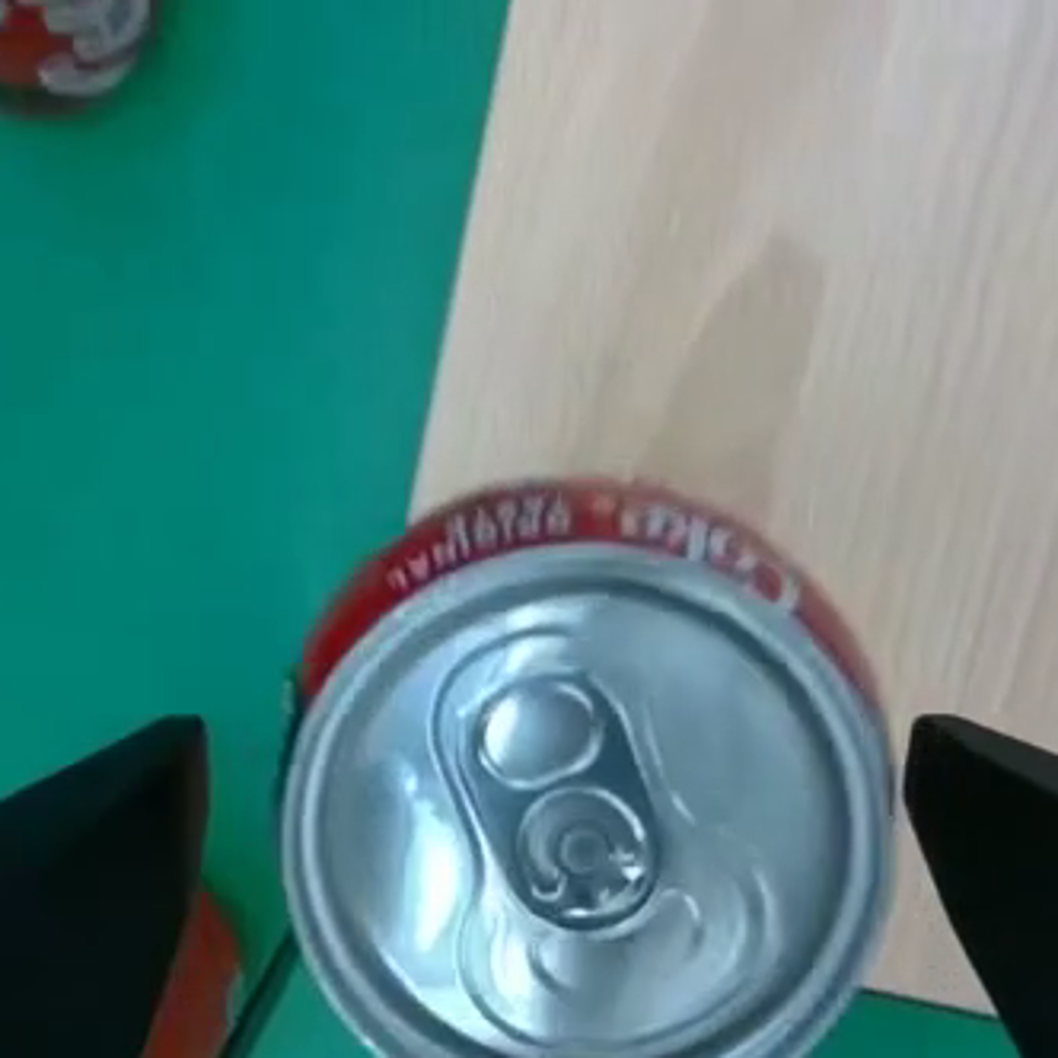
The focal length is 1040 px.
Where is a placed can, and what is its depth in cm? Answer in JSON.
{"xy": [587, 814], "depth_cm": 9.1}
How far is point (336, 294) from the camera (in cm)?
25.0
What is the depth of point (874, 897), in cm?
9.1
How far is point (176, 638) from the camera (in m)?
0.262
